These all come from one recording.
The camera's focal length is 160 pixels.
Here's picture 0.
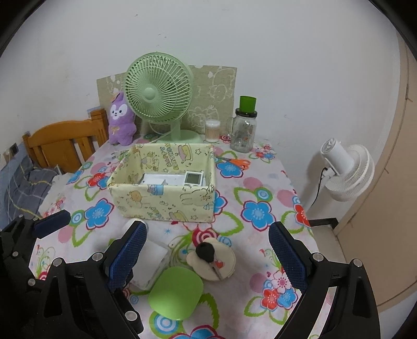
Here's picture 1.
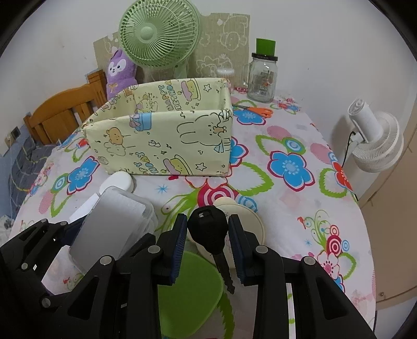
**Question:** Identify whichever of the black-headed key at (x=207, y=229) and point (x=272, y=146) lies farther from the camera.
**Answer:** point (x=272, y=146)

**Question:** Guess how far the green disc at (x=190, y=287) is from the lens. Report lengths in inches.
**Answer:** 4.9

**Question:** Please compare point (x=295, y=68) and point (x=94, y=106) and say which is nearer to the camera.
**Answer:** point (x=295, y=68)

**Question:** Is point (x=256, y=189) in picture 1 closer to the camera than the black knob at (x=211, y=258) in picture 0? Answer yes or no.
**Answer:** yes

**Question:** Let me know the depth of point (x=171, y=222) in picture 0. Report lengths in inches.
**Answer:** 12.3

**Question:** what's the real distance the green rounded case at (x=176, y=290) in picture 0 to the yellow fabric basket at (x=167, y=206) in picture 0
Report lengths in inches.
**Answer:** 5.7

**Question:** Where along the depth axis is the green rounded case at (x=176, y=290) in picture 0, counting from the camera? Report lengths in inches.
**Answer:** 7.9

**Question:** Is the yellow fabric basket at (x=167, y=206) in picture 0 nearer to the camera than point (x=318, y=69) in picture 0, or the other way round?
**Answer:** yellow fabric basket at (x=167, y=206) in picture 0

